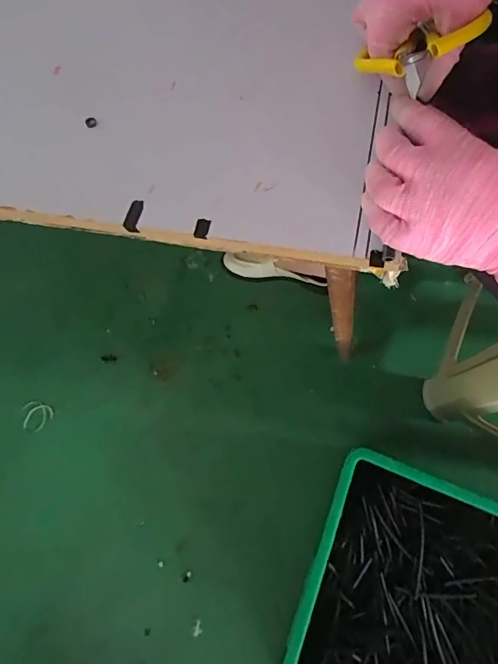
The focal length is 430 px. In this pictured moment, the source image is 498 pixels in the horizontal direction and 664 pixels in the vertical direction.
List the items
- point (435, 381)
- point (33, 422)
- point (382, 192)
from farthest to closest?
point (33, 422) → point (435, 381) → point (382, 192)

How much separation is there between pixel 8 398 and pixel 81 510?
0.954 ft

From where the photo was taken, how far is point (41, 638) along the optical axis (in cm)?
103.6

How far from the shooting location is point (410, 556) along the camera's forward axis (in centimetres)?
79.1

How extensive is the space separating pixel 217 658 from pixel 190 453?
318 millimetres

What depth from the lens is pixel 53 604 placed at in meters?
1.062

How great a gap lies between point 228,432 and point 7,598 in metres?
0.500

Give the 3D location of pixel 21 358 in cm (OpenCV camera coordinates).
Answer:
(-49.1, 2.9, 114.1)

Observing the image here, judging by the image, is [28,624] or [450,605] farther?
[28,624]

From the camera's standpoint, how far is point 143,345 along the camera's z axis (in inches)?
41.74

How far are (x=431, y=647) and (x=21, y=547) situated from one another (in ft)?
2.641

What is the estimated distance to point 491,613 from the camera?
2.458 feet

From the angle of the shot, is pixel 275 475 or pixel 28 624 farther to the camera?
pixel 28 624

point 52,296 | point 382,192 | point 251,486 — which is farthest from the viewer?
point 52,296

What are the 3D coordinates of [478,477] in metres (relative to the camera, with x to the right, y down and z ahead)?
(0.464, 0.275, 0.860)

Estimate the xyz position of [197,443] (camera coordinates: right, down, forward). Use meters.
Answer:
(-0.082, 0.201, 0.977)

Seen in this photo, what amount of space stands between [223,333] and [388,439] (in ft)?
1.359

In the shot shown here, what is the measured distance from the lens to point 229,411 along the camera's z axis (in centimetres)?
98.5

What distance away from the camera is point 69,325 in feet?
3.774

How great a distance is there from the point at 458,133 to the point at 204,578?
88.6 centimetres

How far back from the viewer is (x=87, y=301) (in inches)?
45.21

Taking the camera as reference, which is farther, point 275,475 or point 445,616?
point 275,475

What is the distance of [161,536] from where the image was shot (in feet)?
3.083
